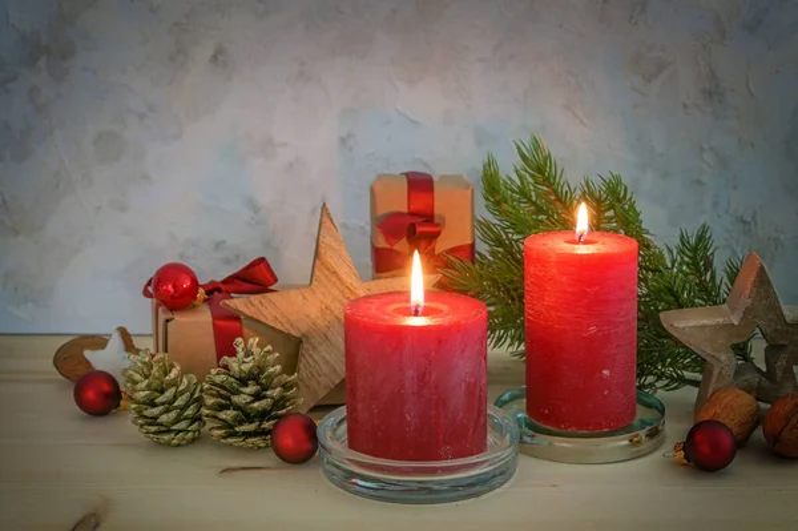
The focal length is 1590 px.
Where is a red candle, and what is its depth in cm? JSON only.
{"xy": [580, 328], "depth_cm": 93.0}
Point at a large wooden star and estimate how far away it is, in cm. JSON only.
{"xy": [319, 312], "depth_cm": 101.9}
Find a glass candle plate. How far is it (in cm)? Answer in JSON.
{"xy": [419, 473], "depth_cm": 88.3}
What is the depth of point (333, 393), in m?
1.039
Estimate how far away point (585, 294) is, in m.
0.926
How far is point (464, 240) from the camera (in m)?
1.076
